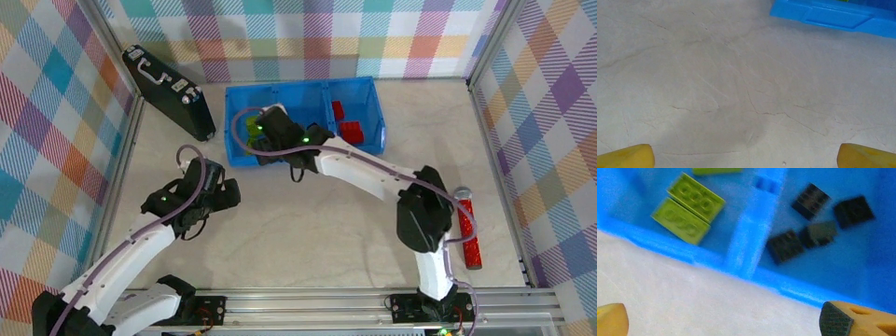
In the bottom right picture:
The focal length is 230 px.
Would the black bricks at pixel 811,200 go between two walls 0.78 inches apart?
Nope
